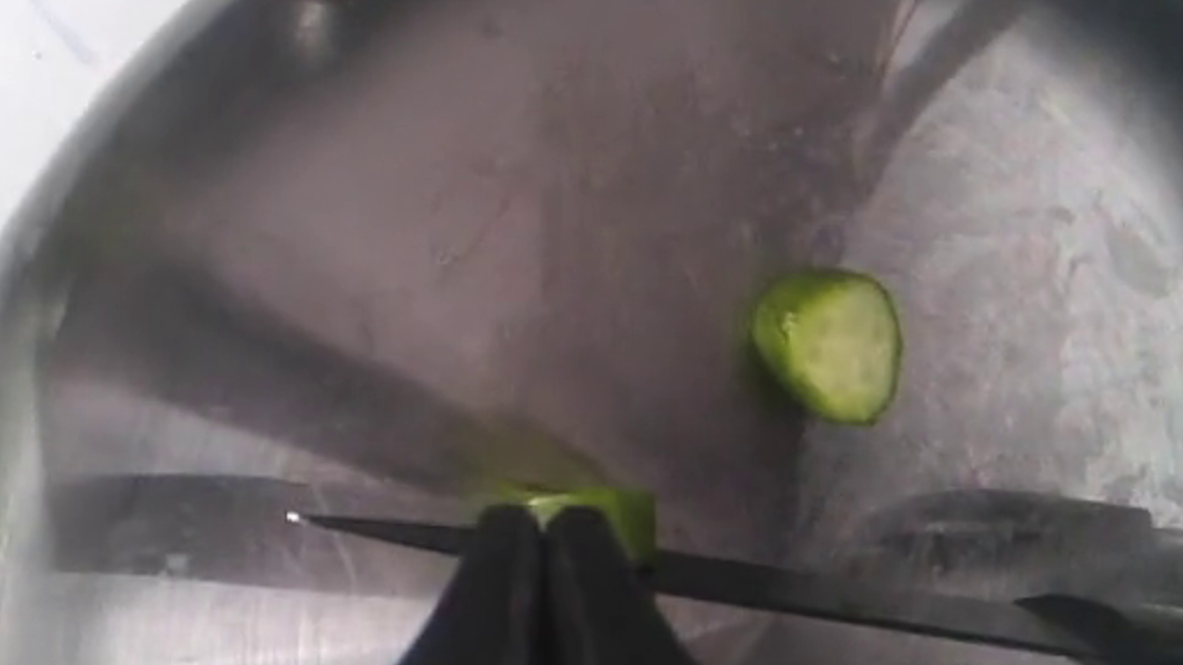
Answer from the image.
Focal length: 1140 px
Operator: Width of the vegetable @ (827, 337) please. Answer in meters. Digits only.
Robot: 0.022
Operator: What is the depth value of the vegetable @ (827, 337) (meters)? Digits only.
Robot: 0.172
